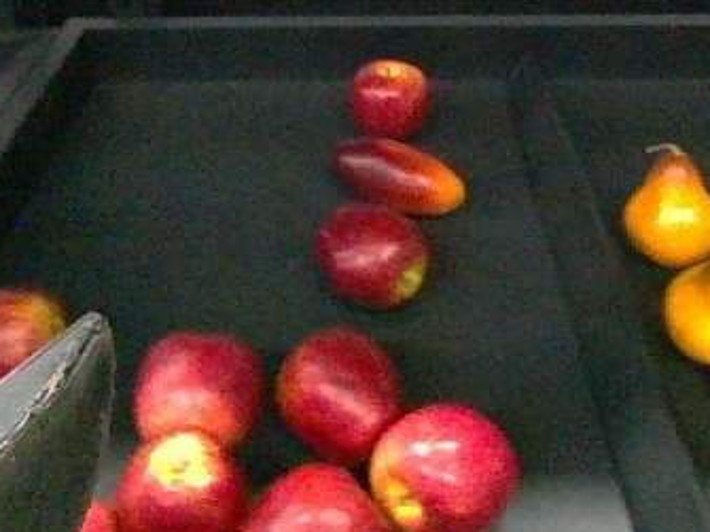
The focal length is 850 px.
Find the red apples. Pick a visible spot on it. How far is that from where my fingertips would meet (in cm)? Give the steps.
Where the fingertips would meet: at (454, 351), depth ≈ 10.0 cm
Red apples: at (441, 475), depth ≈ 48.3 cm
Forward = object depth − fingertip depth = 48.3 − 10.0 = 38.3 cm
Right of the fingertips ≈ 2.3 cm
Down from the fingertips ≈ 15.7 cm
Straight-line distance = √(forward² + right² + down²) = √(38.3² + 2.3² + 15.7²) = 41.5 cm
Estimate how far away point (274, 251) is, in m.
0.73
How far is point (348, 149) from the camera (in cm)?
80.2
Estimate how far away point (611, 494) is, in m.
0.54
